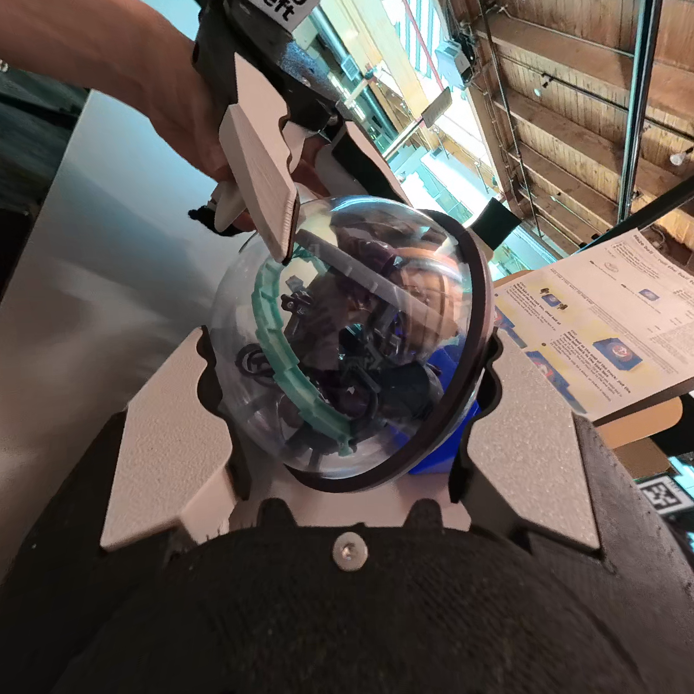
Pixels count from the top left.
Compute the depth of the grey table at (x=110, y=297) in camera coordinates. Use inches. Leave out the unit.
7.0
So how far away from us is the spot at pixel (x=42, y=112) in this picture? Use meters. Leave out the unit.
1.137
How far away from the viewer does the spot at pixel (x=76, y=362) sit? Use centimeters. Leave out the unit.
14.4
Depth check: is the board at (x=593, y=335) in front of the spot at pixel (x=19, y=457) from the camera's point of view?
No
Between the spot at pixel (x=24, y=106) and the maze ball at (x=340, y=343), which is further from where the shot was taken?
spot at pixel (x=24, y=106)
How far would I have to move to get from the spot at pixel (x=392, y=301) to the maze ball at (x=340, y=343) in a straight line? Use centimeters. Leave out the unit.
2.7
